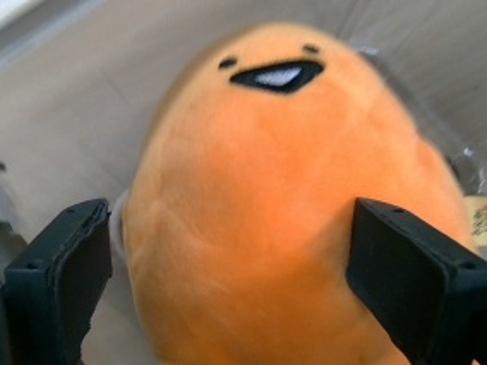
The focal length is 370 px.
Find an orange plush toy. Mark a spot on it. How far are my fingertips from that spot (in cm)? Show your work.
Where the fingertips would meet: at (230, 230), depth ≈ 11.4 cm
Orange plush toy: at (290, 232), depth ≈ 9.1 cm
Forward = object depth - fingertip depth = 9.1 - 11.4 = -2.3 cm
Right of the fingertips ≈ 1.3 cm
Down from the fingertips ≈ -0.1 cm
Distance = √(forward² + right² + down²) = √((-2.3)² + 1.3² + (-0.1)²) = 2.6 cm
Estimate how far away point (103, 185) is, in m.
0.22
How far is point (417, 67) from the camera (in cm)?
23.1
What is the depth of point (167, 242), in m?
0.10
